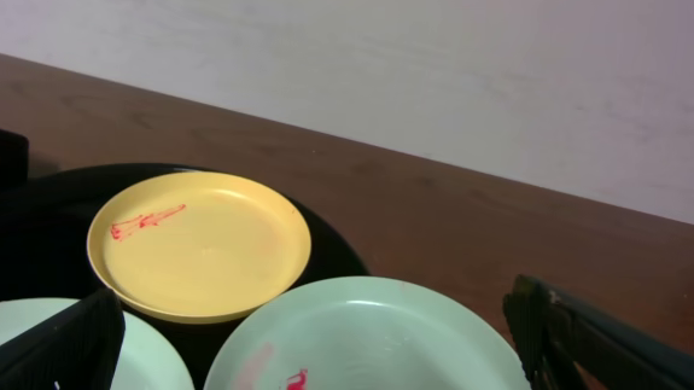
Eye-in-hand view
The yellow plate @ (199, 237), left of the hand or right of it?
left

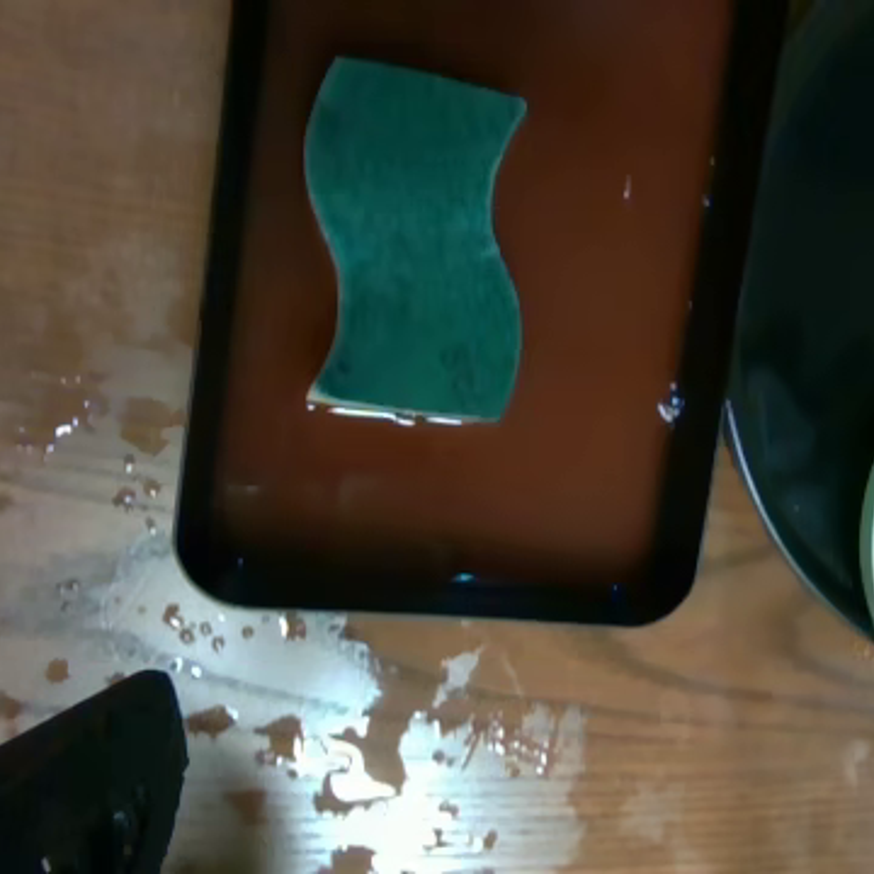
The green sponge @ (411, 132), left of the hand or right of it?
left

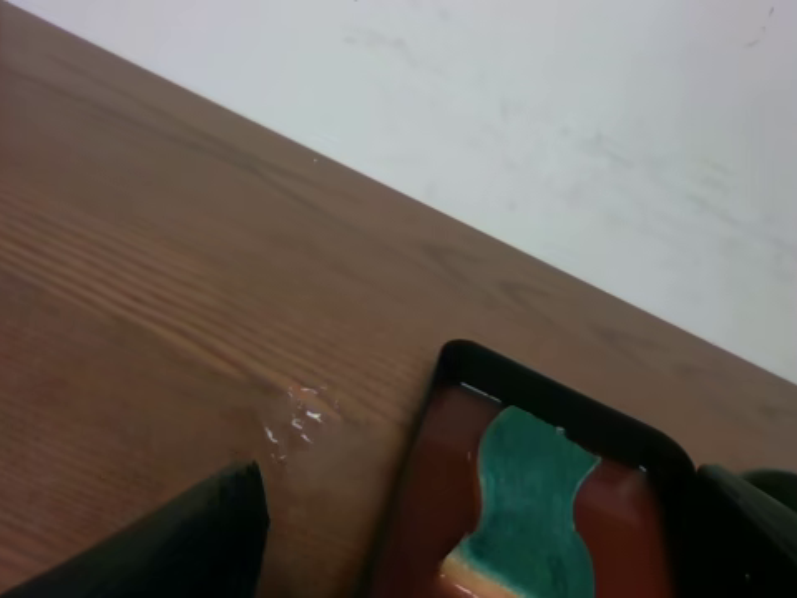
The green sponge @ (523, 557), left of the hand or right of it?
right

